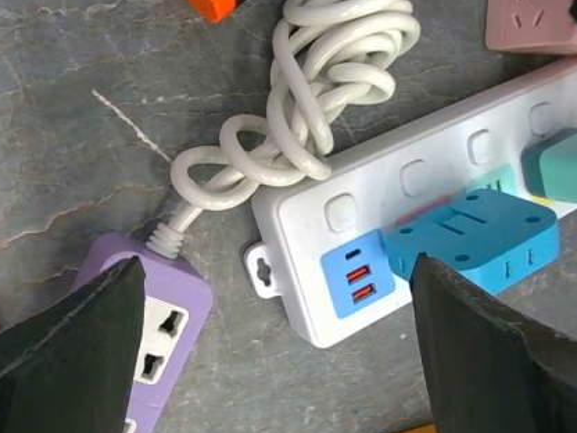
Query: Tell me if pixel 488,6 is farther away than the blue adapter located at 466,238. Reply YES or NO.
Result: YES.
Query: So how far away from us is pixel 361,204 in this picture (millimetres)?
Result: About 272 millimetres.
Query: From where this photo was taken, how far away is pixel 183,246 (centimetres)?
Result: About 27.2 centimetres.
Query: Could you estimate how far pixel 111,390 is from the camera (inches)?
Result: About 4.7 inches.
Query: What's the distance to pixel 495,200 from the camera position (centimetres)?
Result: About 27.6 centimetres.
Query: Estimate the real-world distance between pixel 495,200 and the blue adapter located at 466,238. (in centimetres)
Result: About 3.5 centimetres.
